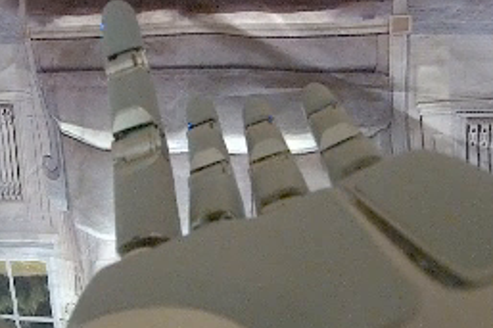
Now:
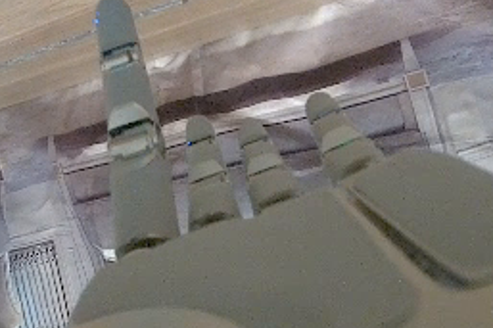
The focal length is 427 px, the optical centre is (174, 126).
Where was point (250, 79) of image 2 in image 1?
out of view
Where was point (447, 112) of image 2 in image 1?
[420, 63]
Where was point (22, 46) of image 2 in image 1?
out of view
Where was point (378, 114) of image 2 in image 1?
[355, 49]
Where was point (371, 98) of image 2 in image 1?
[352, 33]
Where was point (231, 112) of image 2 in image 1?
[212, 14]
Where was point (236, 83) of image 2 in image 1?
out of view
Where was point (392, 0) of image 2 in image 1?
out of view
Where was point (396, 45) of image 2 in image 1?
out of view
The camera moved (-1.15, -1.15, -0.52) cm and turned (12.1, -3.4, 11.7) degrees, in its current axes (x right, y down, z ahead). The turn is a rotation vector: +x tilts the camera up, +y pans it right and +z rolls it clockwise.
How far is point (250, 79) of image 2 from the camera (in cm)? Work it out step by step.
Same point in image 1: out of view, so can't triangulate
Depth ≈ 67.6 cm
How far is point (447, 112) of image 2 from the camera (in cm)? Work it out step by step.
Same point in image 1: (420, 63)
Lens distortion: small, but non-square pixels can throw off triangulation
Depth ≈ 61.6 cm
